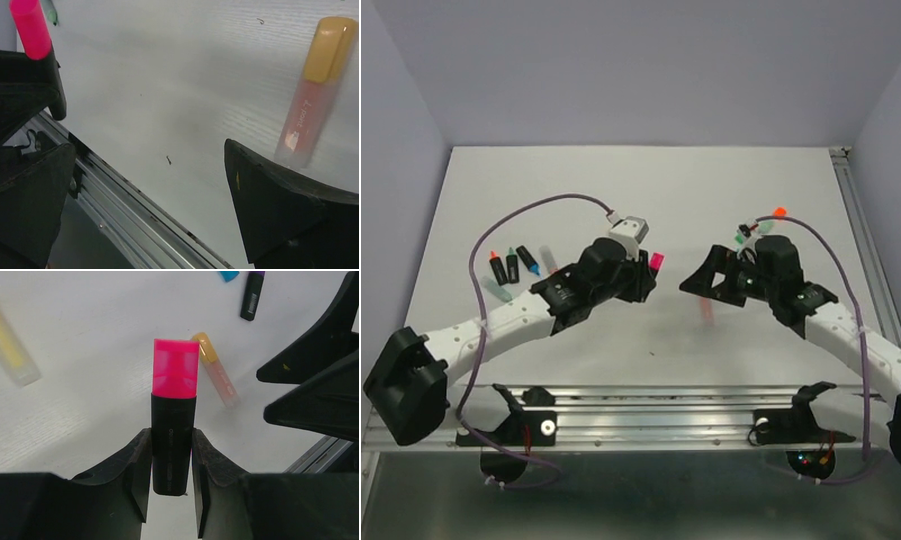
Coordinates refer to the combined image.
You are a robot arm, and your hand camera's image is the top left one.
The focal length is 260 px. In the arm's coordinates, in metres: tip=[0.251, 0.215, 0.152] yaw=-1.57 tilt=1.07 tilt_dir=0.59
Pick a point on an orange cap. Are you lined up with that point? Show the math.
Orange cap: at (328, 50)
Spot straight below the gripper: (252, 128)
Offset right in the picture ≈ 0.064 m
Offset up in the picture ≈ 0.060 m
Picture right, in the arm's axes = (cos(yaw), sin(yaw)) = (cos(-1.57), sin(-1.57)) = (0.001, -1.000)
Picture up, in the arm's axes = (-sin(yaw), cos(yaw)) = (1.000, 0.001)
Move = offset right * picture right + offset up * picture up = 0.064 * (0.001, -1.000) + 0.060 * (1.000, 0.001) = (0.060, -0.064) m
New position = tip + move = (0.251, 0.215) + (0.060, -0.064) = (0.311, 0.151) m
Length of the move = sqrt(0.060^2 + (-0.064)^2) = 0.088 m
Lined up (within 0.02 m)? 0.088 >= 0.02, so no
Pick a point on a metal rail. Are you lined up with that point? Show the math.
Metal rail: at (124, 203)
Spot straight below the gripper: (252, 128)
Offset right in the picture ≈ -0.212 m
Offset up in the picture ≈ -0.135 m
Picture right, in the arm's axes = (cos(yaw), sin(yaw)) = (cos(-1.57), sin(-1.57)) = (0.001, -1.000)
Picture up, in the arm's axes = (-sin(yaw), cos(yaw)) = (1.000, 0.001)
Move = offset right * picture right + offset up * picture up = -0.212 * (0.001, -1.000) + (-0.135) * (1.000, 0.001) = (-0.135, 0.212) m
New position = tip + move = (0.251, 0.215) + (-0.135, 0.212) = (0.116, 0.427) m
Length of the move = sqrt((-0.135)^2 + 0.212^2) = 0.251 m
Lined up (within 0.02 m)? 0.251 >= 0.02, so no
